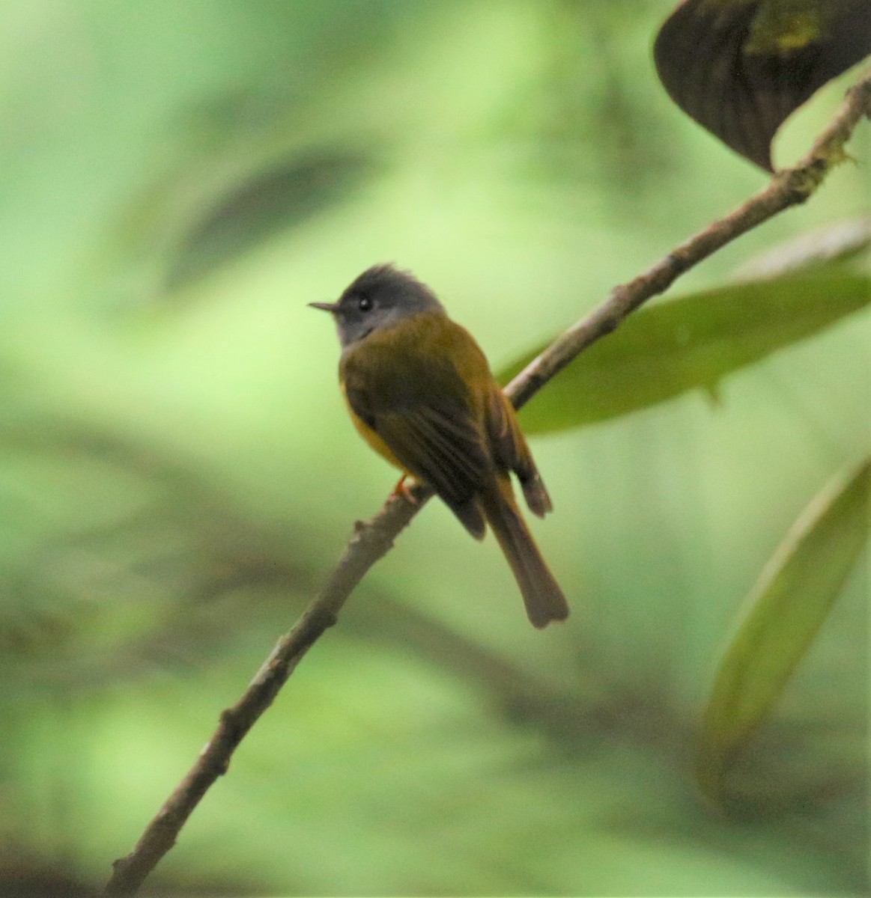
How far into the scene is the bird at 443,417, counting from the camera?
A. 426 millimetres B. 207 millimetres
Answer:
A
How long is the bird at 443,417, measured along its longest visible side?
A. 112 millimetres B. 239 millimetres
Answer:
A
